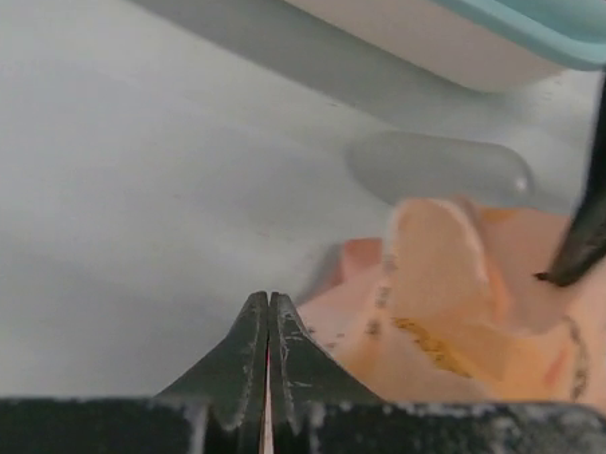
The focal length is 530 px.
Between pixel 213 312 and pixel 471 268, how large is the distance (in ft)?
0.537

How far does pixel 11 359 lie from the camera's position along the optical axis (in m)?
0.246

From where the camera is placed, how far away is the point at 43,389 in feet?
0.813

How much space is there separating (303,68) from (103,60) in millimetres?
128

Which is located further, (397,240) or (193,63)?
(193,63)

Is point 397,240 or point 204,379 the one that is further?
point 397,240

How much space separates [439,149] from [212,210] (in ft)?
0.564

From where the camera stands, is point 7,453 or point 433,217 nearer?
point 7,453

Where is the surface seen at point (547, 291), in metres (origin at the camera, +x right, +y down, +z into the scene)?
(0.071, 0.019, 0.156)

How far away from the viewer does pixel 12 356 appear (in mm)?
246

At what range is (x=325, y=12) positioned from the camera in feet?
1.146

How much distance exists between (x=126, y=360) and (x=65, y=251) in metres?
0.066

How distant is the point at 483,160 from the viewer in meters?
0.390

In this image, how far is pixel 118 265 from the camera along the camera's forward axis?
276 millimetres

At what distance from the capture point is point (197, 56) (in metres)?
0.327

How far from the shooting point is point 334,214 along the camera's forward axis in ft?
1.092

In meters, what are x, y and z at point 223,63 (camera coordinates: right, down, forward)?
(-0.051, -0.104, 0.333)

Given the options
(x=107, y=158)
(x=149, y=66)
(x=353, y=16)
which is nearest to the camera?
(x=107, y=158)

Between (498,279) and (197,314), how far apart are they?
173 millimetres

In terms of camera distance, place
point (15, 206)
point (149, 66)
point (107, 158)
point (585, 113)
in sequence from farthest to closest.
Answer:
point (585, 113), point (149, 66), point (107, 158), point (15, 206)

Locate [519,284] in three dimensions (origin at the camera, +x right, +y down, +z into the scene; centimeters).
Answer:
(6.5, 1.7, 16.1)

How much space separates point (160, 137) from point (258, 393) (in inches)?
9.82

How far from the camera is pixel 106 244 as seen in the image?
277mm
